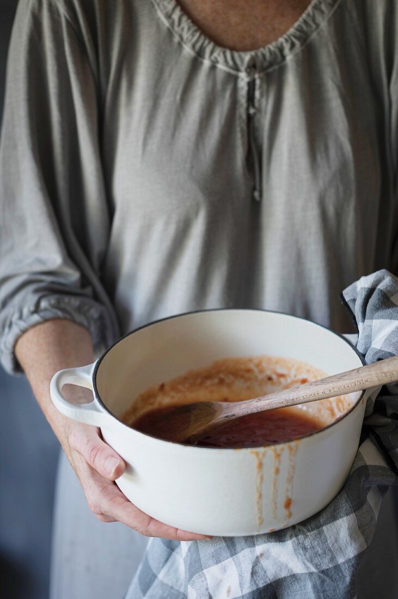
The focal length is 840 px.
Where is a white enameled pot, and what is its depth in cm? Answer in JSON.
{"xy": [210, 469], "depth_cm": 66.5}
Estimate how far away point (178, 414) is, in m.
0.843
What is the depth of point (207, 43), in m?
0.992
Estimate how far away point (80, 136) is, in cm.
99.6
